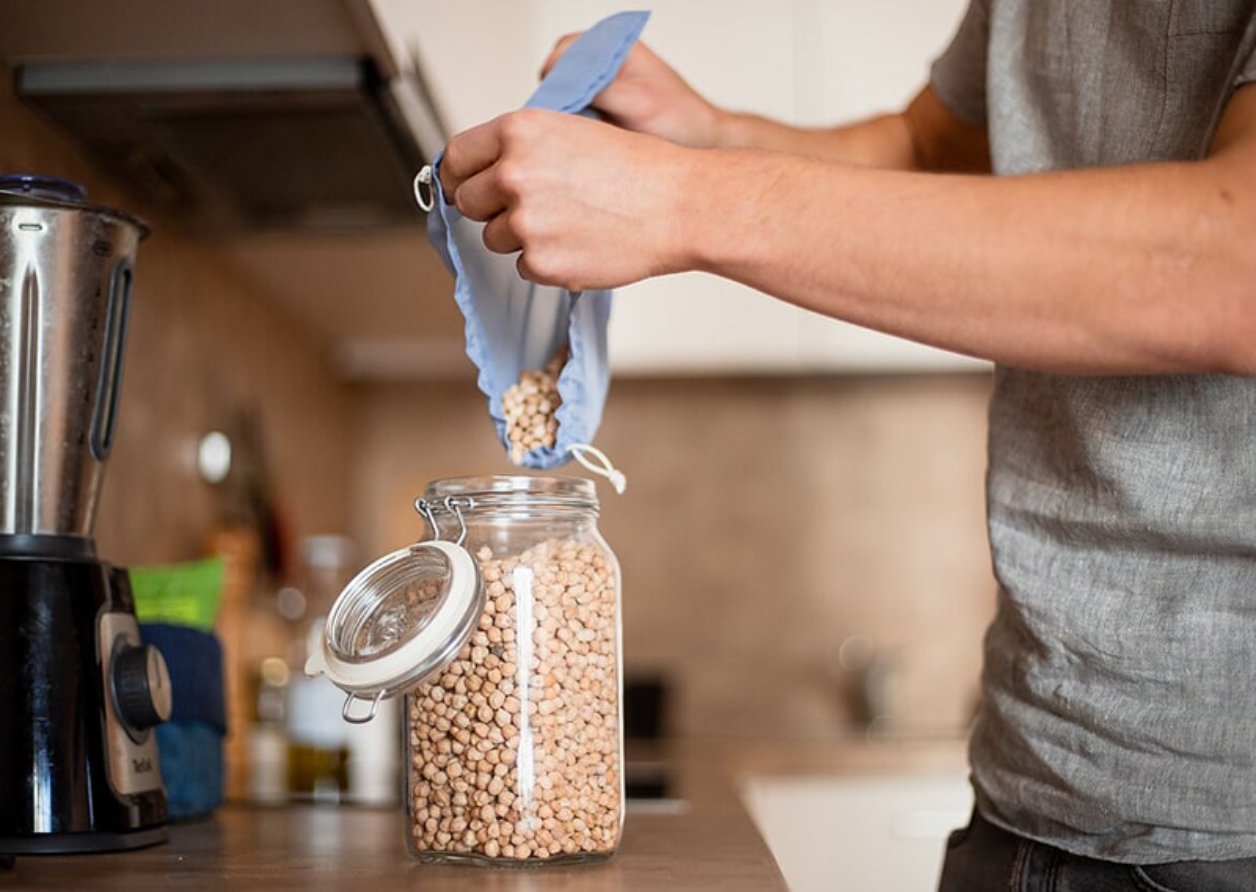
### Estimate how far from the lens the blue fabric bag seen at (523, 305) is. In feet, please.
4.5ft

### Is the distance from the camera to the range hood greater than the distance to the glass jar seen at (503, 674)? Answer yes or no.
yes

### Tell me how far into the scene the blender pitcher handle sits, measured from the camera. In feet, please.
4.5ft

